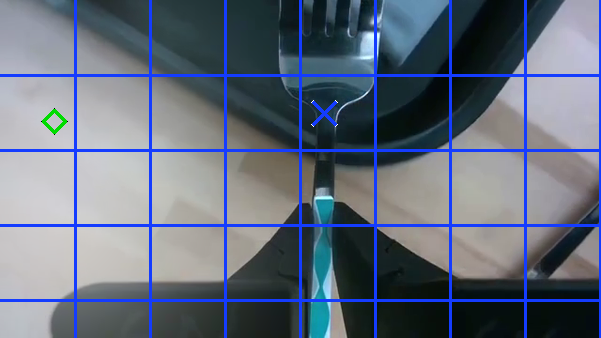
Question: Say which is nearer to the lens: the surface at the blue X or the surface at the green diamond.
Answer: the surface at the blue X

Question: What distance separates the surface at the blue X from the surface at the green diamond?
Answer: about 14.5 cm

